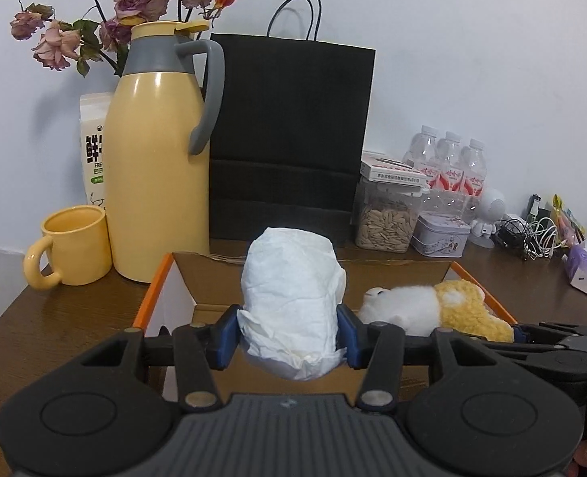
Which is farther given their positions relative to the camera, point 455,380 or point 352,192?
point 352,192

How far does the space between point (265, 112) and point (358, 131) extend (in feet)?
0.469

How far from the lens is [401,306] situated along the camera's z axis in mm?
213

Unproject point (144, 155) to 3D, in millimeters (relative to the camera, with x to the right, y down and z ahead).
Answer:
(-158, -88, 284)

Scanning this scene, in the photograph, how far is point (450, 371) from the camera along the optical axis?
6.7 cm

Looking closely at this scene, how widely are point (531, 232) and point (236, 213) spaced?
70.3cm

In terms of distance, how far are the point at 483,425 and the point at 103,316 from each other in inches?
13.50

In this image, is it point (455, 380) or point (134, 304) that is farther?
point (134, 304)

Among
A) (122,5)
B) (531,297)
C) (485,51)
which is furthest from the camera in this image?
(485,51)

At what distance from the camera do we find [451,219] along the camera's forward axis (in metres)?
0.527

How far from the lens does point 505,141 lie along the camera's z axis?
1.846 ft

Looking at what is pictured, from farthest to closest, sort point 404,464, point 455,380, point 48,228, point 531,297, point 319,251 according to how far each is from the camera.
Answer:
point 531,297, point 48,228, point 319,251, point 455,380, point 404,464

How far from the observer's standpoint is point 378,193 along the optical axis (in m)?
0.464

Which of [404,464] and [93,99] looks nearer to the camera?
[404,464]

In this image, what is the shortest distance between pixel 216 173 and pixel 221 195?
36 mm

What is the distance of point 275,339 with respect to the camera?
4.63 inches

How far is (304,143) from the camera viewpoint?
0.438 meters

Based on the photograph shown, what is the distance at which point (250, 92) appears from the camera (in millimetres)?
407

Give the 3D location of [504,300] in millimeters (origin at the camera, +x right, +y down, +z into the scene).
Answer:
(345, 101, 396)

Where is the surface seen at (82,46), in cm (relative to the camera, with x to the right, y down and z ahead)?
(-30.2, -27.7, 28.4)

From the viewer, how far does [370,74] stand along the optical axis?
15.26 inches

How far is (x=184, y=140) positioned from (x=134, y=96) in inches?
3.13

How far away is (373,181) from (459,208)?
25.8cm
